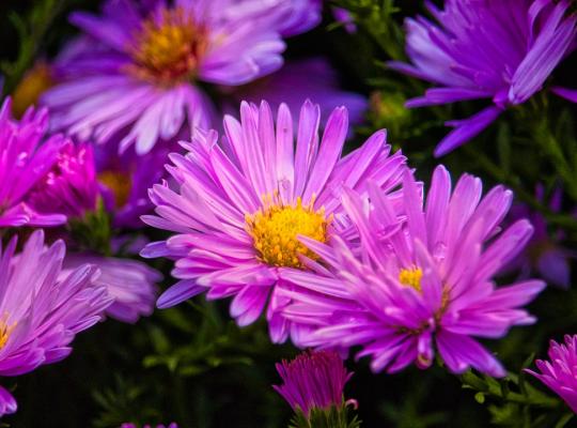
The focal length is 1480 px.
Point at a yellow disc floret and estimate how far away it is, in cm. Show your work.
Location: (286, 231)
Edge pixels: (253, 240), (329, 222)
Span in the image = √((329 - 253)² + (240 - 222)²) = 78 px
True span ≈ 1.1 cm
Distance from the camera = focal length × true span / span in the image = 1480 × 1.1 / 78 = 20.9 cm
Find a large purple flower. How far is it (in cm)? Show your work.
Location: (416, 278)
Edge pixels: (285, 315), (527, 240)
Span in the image = √((527 - 285)² + (315 - 240)²) = 253 px
True span ≈ 3.0 cm
Distance from the camera = focal length × true span / span in the image = 1480 × 3.0 / 253 = 17.5 cm
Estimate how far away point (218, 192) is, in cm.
20.0
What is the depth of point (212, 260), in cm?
18.7
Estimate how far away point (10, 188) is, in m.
0.213
